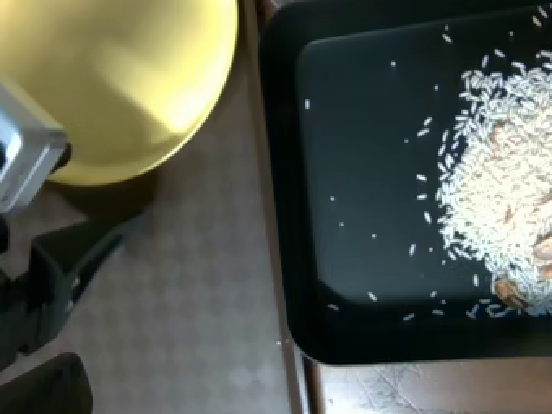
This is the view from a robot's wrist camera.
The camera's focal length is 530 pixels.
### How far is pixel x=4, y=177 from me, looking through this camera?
20.3 centimeters.

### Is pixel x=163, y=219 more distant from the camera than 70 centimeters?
Nope

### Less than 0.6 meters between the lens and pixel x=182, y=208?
Yep

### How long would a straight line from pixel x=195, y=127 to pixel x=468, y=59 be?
Around 15.7 centimeters, point to point.

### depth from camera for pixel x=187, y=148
32.4 centimeters or so.

